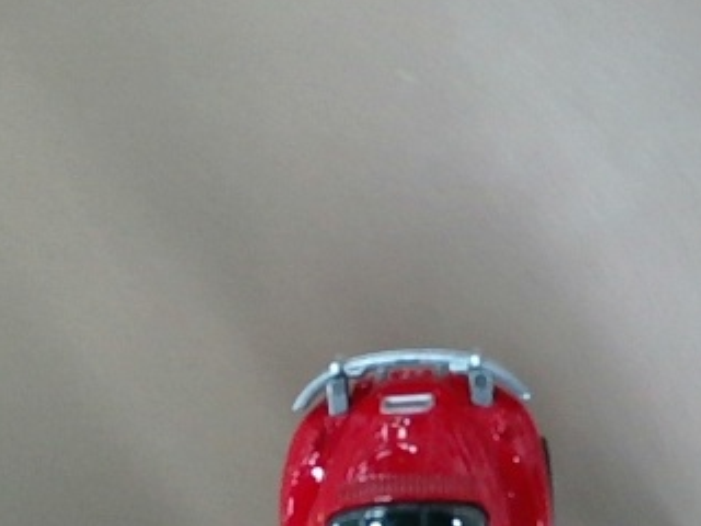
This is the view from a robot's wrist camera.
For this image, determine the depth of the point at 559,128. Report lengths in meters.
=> 0.29 m
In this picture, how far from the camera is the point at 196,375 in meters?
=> 0.32 m
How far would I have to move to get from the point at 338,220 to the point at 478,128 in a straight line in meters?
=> 0.06 m
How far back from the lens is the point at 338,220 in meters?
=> 0.31 m
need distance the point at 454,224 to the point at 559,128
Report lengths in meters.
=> 0.05 m
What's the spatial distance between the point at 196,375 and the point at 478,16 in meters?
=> 0.16 m
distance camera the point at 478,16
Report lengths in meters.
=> 0.30 m
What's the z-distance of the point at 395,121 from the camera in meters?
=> 0.30 m
